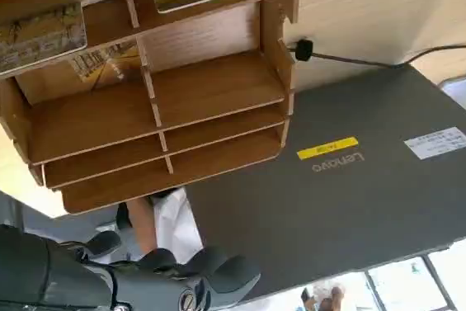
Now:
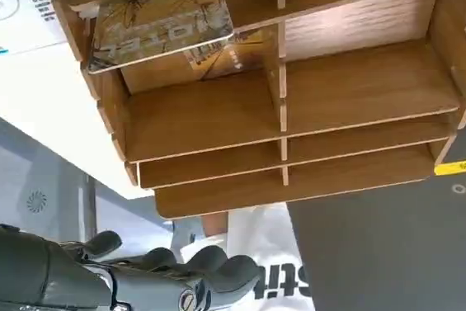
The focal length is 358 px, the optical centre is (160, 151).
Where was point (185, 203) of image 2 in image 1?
[88, 198]
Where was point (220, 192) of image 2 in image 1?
[118, 185]
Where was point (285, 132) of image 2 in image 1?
[161, 126]
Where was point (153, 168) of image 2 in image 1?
[56, 168]
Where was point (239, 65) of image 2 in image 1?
[121, 76]
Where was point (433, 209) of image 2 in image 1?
[298, 185]
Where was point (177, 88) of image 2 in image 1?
[72, 98]
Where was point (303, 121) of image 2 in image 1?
[174, 117]
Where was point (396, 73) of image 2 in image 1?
[240, 75]
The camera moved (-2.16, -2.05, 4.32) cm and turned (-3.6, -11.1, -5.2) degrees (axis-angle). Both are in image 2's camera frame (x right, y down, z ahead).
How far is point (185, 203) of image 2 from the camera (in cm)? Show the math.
In image 1: (88, 198)
Lens distortion: small
Without the rotation = (88, 198) rotated by (3.6, 11.1, 5.2) degrees = (156, 171)
Parallax in y = 171 - 203 = -32 px
Pixels from centre = 171 - 151 = 20 px
Depth = (focal length * move down - pixels from centre * move ahead) / parallax = (358 * (-2.05) - 20 * 4.32) / (-32) = (-733.9 - 86.4) / (-32) = -820.3 / (-32) = 25.6 cm
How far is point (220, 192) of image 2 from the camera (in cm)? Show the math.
In image 1: (118, 185)
Lens distortion: small
Without the rotation = (118, 185) rotated by (3.6, 11.1, 5.2) degrees = (186, 161)
Parallax in x = 186 - 220 = -34 px
Pixels from centre = 186 - 160 = 26 px
Depth = (focal length * move right - pixels from centre * move ahead) / parallax = (358 * (-2.16) - 26 * 4.32) / (-34) = (-773.28 - 112.32) / (-34) = -885.6 / (-34) = 26.0 cm
